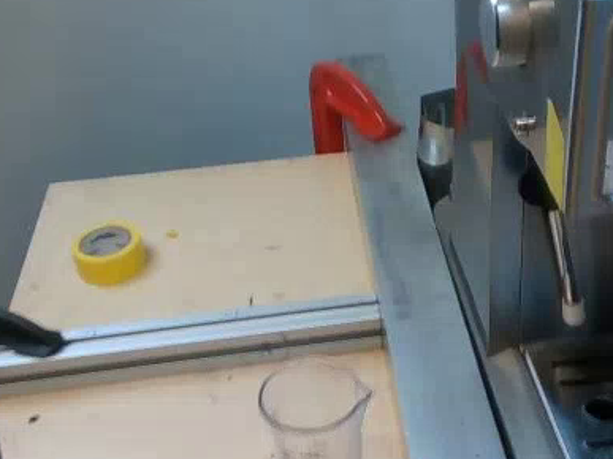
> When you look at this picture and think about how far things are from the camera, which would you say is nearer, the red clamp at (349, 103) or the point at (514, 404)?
the point at (514, 404)
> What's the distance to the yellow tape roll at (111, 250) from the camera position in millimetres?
752 mm
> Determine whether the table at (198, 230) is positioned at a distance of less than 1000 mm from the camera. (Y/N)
Y
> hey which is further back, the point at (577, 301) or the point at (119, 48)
the point at (119, 48)
